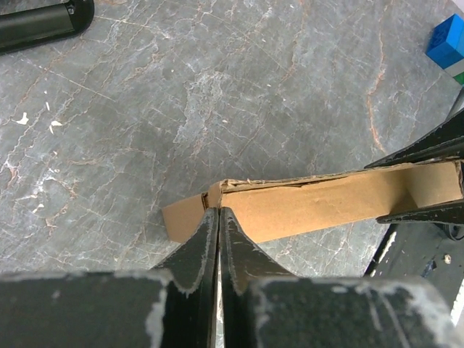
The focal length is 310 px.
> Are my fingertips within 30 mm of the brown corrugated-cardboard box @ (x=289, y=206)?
No.
